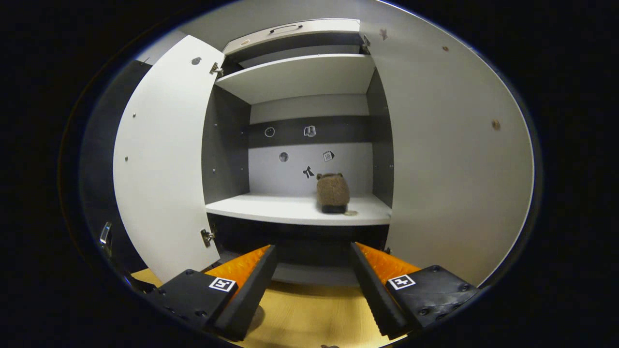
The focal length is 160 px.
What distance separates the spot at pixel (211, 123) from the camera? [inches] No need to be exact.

I'd estimate 15in.

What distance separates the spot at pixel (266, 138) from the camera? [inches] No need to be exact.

I'd estimate 23in.

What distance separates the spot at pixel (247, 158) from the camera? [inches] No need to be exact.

I'd estimate 24in.

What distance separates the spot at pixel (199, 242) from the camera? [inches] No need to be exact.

I'd estimate 12in.

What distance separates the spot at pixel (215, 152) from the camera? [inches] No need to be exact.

I'd estimate 16in.

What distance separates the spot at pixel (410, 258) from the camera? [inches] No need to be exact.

I'd estimate 7in.

